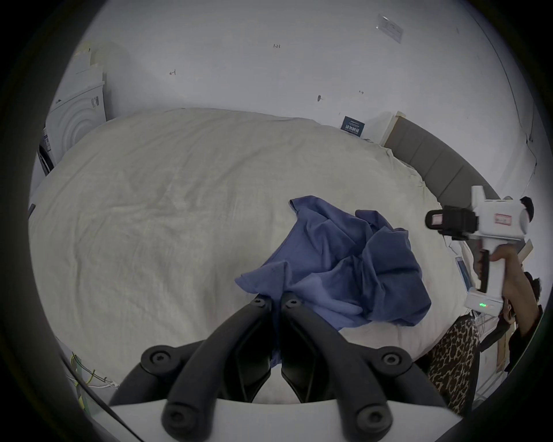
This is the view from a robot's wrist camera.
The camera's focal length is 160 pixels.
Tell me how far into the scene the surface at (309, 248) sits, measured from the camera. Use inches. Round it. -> Approximately 11 inches
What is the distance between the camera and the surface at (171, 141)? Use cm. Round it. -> Approximately 41 centimeters
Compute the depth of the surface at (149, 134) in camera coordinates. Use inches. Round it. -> Approximately 17 inches
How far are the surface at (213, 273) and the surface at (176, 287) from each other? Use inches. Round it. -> Approximately 2 inches
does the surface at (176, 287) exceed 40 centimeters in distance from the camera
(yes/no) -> No
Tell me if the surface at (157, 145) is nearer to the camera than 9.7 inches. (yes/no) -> No
